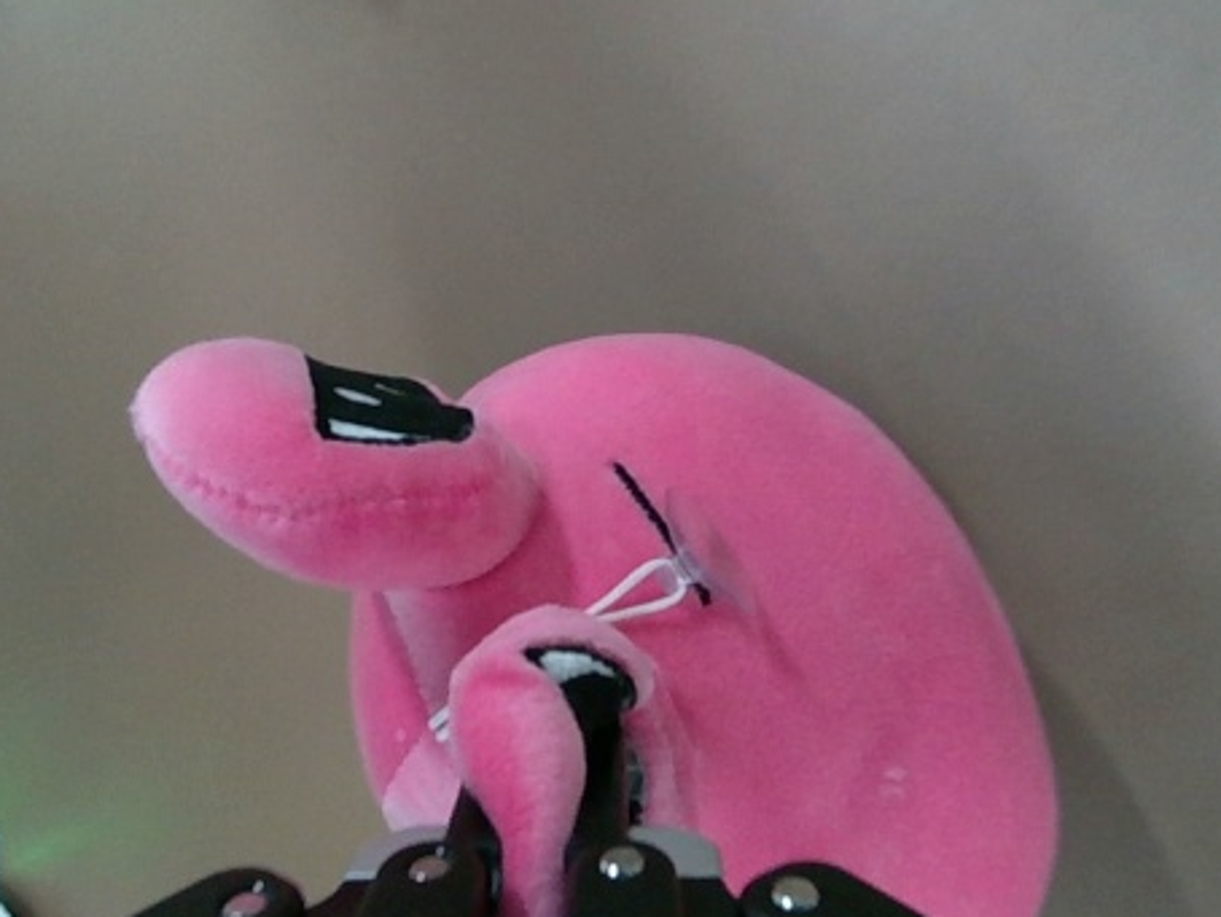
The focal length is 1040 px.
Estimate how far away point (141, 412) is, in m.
0.158
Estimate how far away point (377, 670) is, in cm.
19.2
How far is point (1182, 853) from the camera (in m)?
0.288
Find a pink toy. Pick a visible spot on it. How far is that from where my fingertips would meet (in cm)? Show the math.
Where the fingertips would meet: at (550, 781), depth ≈ 16.4 cm
Pink toy: at (662, 506), depth ≈ 19.3 cm
Ahead = object depth − fingertip depth = 19.3 − 16.4 = 2.9 cm
Right of the fingertips ≈ 1.9 cm
Down from the fingertips ≈ -4.0 cm
Total distance = √(ahead² + right² + down²) = √(2.9² + 1.9² + (-4.0)²) = 5.3 cm
